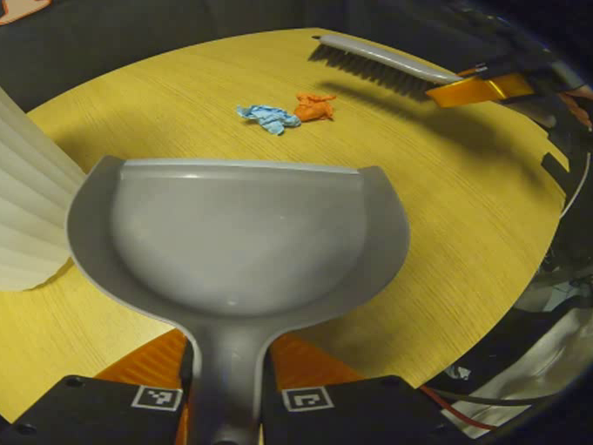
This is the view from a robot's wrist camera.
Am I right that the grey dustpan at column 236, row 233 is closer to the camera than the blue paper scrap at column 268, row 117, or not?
Yes
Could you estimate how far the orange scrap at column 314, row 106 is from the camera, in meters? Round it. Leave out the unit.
0.30
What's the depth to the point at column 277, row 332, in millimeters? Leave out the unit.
117
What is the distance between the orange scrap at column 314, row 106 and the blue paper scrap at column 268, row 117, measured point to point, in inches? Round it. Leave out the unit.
2
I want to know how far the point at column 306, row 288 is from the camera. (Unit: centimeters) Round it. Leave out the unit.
17
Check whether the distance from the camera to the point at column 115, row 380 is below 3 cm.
No
